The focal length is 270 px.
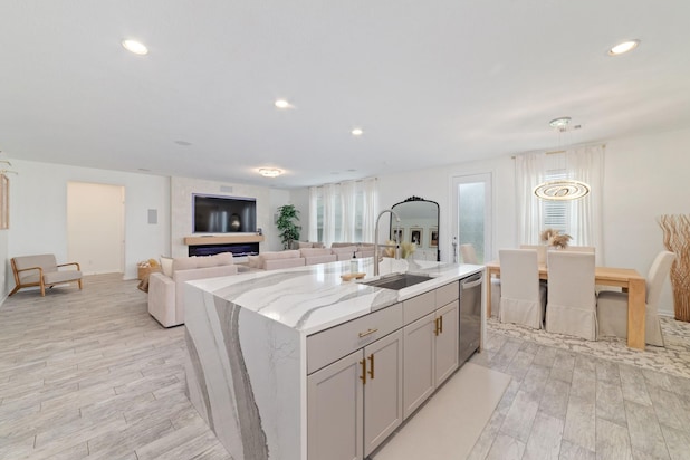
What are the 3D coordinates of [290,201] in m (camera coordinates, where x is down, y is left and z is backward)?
(-1.07, 2.01, -10.17)

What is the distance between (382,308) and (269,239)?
27.9ft

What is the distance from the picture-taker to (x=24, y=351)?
9.69 ft

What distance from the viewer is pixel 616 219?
4177mm

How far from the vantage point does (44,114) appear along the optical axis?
3.24 meters

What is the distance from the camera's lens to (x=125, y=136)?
405 centimetres

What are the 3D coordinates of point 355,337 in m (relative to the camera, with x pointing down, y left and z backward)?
(0.54, -0.06, -1.38)

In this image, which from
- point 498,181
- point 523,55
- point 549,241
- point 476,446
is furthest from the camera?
point 498,181

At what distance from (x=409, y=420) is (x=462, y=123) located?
3.33 metres

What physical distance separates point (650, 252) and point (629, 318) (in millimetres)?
1863

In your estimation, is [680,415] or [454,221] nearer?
[680,415]

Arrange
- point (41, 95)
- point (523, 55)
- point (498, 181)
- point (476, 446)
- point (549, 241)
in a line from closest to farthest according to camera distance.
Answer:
point (476, 446), point (523, 55), point (41, 95), point (549, 241), point (498, 181)

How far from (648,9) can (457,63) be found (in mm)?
1093

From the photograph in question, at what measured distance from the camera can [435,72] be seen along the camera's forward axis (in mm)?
2309

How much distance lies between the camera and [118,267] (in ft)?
26.4

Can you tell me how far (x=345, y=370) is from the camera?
1.33 m

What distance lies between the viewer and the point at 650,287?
2979 millimetres

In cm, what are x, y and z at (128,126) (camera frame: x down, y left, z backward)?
(-137, 286, -364)

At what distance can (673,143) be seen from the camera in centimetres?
376

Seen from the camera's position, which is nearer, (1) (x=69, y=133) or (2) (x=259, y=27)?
(2) (x=259, y=27)

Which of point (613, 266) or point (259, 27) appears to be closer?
point (259, 27)

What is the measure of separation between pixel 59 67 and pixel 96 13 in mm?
1010

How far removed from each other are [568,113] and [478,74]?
1.70 m
